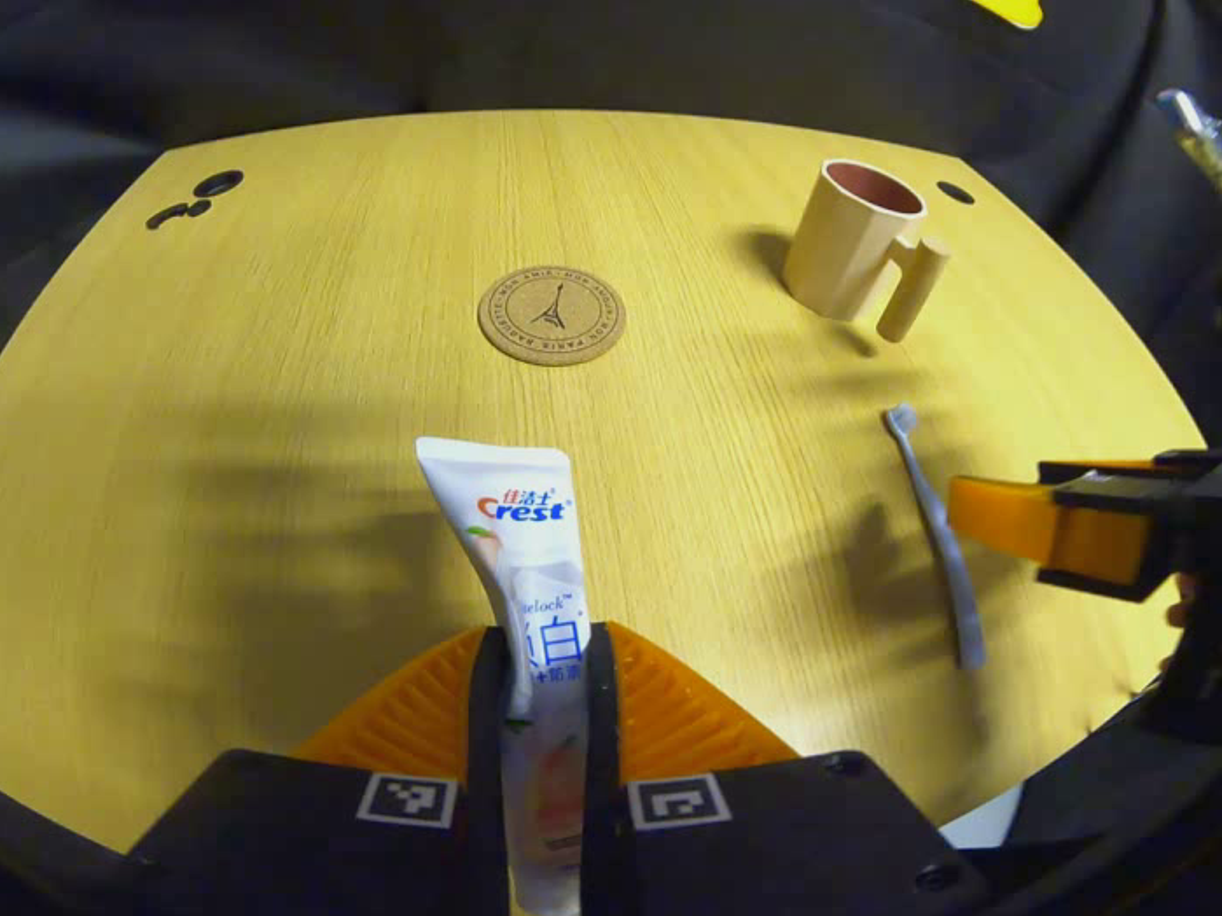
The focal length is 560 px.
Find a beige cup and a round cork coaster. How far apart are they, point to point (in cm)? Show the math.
Beige cup: at (867, 212), depth ~ 28.8 cm
Round cork coaster: at (548, 312), depth ~ 34.6 cm
Difference in the image plane ~ 20.7 cm
Depth difference = 34.6 - 28.8 = 5.8 cm
Distance = sqrt(difference in the image plane**2 + depth difference**2) = sqrt(20.7**2 + 5.8**2) = 21.5 cm
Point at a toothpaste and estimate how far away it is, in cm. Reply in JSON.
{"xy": [502, 486], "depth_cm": 13.2}
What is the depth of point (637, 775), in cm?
7.4
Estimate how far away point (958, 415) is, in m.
0.30
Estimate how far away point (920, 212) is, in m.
0.29
